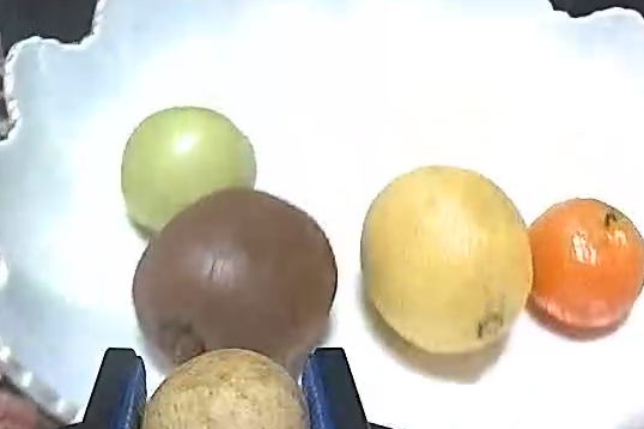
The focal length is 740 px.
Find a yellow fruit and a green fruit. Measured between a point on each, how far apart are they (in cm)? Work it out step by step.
Yellow fruit: at (447, 247), depth ~ 20.3 cm
Green fruit: at (181, 155), depth ~ 24.2 cm
Difference in the image plane ~ 8.2 cm
Depth difference = 24.2 - 20.3 = 3.9 cm
Total distance = sqrt(difference in the image plane**2 + depth difference**2) = sqrt(8.2**2 + 3.9**2) = 9.1 cm
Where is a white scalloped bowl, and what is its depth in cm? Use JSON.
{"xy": [360, 68], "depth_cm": 32.4}
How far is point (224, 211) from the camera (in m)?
0.210
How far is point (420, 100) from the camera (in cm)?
31.8
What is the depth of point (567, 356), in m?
0.228
